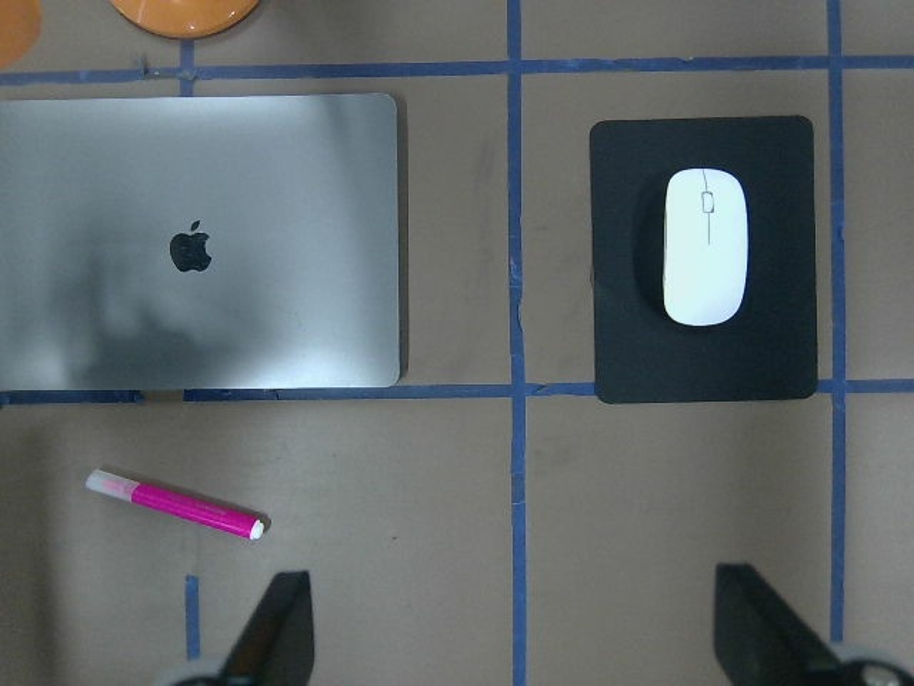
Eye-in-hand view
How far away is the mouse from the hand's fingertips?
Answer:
37.3 cm
